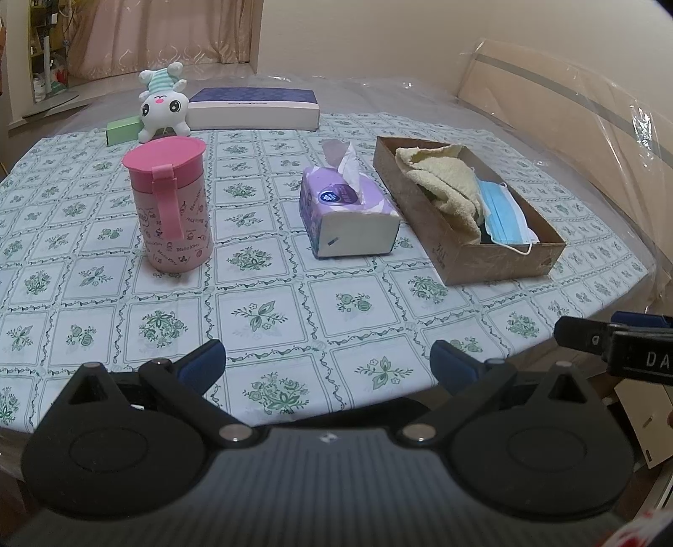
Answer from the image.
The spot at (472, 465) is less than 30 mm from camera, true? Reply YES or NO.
NO
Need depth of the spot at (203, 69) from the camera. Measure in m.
It's 1.557 m away.
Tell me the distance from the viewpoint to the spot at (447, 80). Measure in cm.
159.2 cm, roughly.
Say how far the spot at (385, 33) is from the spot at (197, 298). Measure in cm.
168.8 cm or so.
